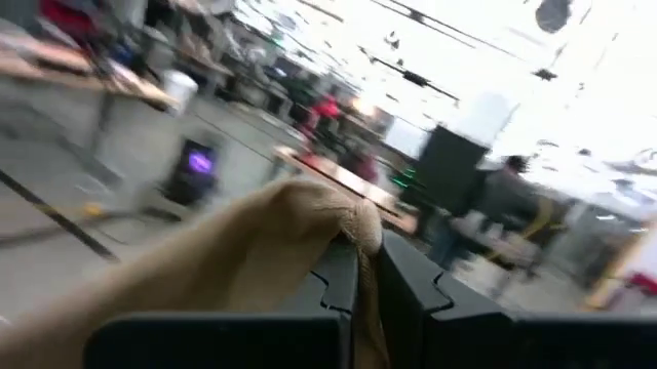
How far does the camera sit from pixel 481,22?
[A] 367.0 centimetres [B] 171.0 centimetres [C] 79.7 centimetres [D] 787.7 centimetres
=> A
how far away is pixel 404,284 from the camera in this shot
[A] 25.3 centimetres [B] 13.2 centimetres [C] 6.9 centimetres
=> C
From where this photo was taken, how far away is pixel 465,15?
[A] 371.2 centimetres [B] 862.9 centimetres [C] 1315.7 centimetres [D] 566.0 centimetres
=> A
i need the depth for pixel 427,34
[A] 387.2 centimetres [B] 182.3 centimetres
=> A
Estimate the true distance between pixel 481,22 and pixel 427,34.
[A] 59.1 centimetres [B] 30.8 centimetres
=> A
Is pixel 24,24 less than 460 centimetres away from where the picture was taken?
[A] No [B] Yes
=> B
